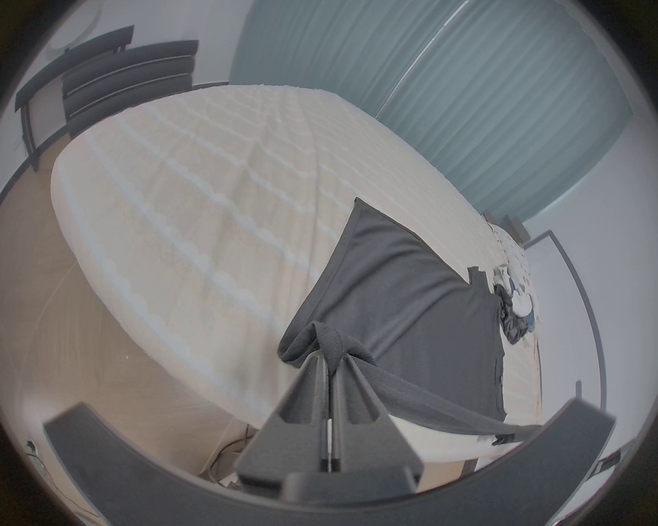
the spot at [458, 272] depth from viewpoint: 0.411 m.
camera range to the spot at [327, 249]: 0.244 m.
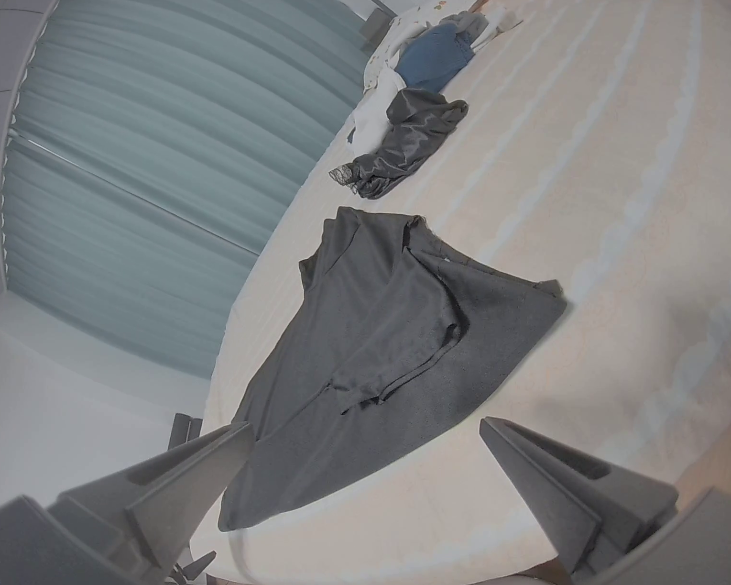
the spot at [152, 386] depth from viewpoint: 1.849 m.
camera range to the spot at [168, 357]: 1.998 m.
